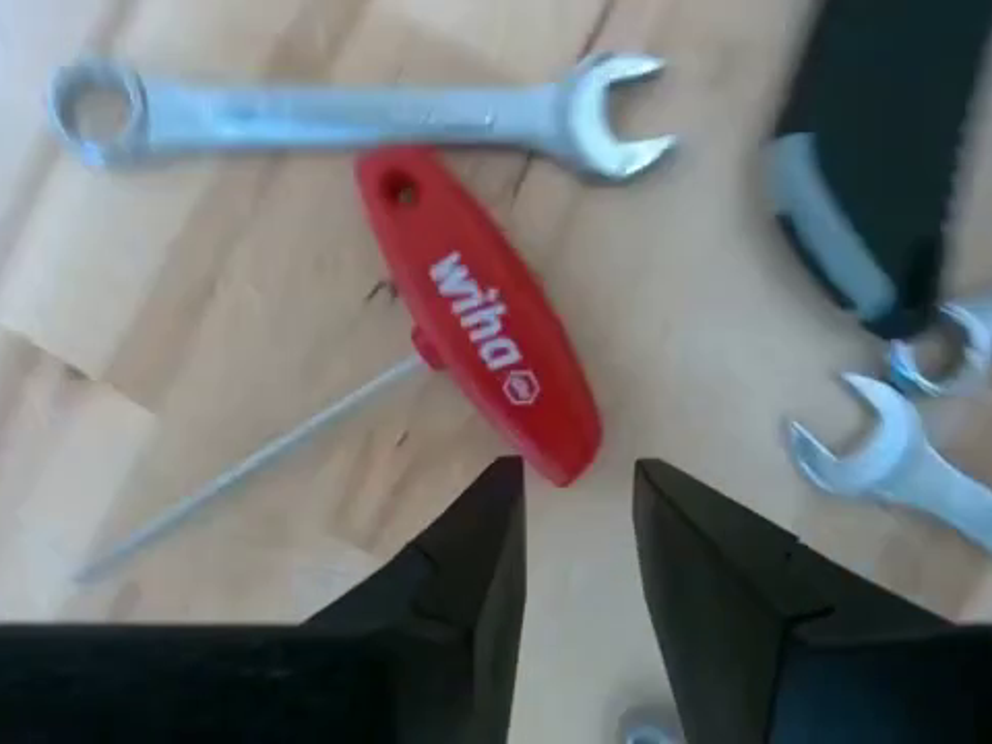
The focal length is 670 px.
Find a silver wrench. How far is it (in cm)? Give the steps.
Location: (187, 116)
Endpoints: (52, 117), (606, 117)
Size in pixels = 606 - 52 = 554 px
True size ≈ 12.4 cm
Depth = focal length * true size / size in pixels = 670 * 12.4 / 554 = 15.0 cm
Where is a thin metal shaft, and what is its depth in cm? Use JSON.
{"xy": [284, 445], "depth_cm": 15.2}
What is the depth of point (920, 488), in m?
0.142
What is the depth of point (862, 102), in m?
0.120
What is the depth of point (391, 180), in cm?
13.7
